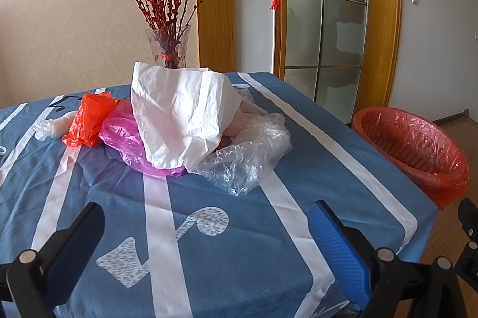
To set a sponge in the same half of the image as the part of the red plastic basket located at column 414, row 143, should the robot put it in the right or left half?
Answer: right
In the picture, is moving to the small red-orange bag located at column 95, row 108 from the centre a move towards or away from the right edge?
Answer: away from
